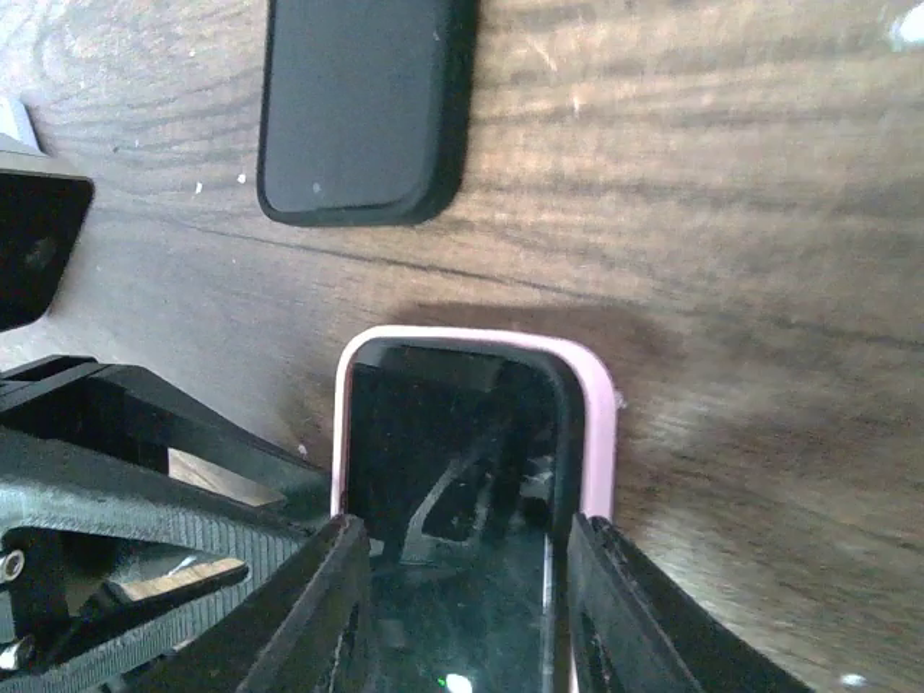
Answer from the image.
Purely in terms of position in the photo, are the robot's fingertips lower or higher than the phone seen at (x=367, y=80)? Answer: Lower.
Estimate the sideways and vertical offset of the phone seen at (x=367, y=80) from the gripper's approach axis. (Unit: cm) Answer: Left: 2.7 cm, then up: 7.3 cm.
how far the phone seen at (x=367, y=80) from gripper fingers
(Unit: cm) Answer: Roughly 11.9 cm.
